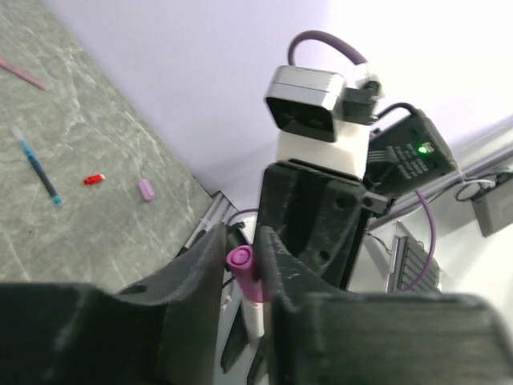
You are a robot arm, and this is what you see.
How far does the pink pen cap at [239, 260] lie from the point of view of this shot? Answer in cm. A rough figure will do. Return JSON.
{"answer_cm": 13}
